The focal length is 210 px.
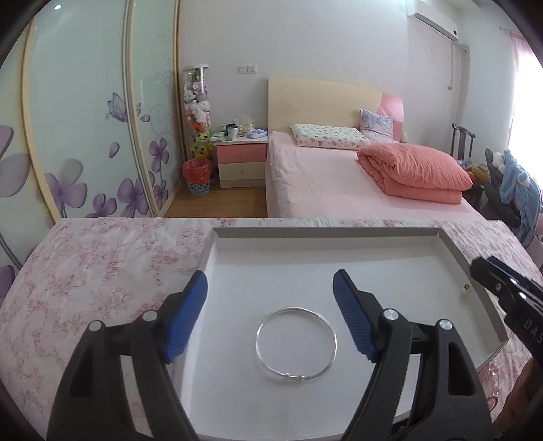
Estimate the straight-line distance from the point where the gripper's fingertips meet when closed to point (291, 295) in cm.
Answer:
8.1

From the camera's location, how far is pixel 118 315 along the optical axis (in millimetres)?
160

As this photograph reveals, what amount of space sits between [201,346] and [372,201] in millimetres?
1016

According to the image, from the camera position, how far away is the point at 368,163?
1246 millimetres

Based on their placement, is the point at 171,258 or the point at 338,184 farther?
the point at 338,184

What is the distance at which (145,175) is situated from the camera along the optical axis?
4.128 ft

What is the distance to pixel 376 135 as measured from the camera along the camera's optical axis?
172.0 centimetres

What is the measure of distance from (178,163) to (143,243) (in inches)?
74.78

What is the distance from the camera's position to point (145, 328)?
6.0 cm

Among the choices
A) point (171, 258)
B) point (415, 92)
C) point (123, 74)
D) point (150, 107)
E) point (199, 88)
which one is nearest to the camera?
point (171, 258)

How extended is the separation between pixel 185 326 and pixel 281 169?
1.216 meters

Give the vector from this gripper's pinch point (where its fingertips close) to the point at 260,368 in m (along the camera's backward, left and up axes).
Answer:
(-0.007, 0.008, -0.084)

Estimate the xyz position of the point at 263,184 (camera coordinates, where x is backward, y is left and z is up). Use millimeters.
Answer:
(-1919, 70, 340)

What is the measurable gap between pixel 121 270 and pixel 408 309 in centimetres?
34.1

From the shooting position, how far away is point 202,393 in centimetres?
11.5

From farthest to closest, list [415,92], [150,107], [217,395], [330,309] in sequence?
[415,92]
[150,107]
[330,309]
[217,395]

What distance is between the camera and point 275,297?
19.7cm

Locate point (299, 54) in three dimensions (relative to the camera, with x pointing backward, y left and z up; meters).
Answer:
(-1.507, -0.278, 1.600)

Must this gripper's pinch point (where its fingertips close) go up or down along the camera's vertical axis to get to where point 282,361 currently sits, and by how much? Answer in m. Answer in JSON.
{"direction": "down", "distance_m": 0.080}

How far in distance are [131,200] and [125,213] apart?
11.0 centimetres

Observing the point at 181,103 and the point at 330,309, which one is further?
the point at 181,103

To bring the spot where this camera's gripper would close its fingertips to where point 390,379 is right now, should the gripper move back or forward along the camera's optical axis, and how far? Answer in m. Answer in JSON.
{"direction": "back", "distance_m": 0.090}

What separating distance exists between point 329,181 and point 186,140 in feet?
5.261

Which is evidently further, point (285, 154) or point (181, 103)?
point (181, 103)

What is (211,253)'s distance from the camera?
0.216 m

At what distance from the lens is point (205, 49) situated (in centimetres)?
141.5

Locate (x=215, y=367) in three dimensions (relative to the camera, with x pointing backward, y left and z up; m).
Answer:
(-0.136, 0.045, -0.120)
